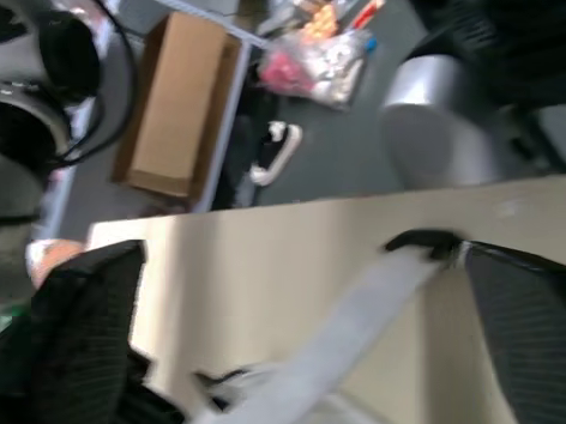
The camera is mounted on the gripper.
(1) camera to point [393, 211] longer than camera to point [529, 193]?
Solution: yes
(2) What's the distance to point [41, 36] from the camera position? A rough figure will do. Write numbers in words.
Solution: twenty-eight centimetres
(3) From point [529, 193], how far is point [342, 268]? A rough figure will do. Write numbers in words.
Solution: eight centimetres
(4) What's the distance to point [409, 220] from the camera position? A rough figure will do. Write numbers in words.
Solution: seventeen centimetres
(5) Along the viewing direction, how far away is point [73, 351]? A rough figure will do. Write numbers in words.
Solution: six centimetres
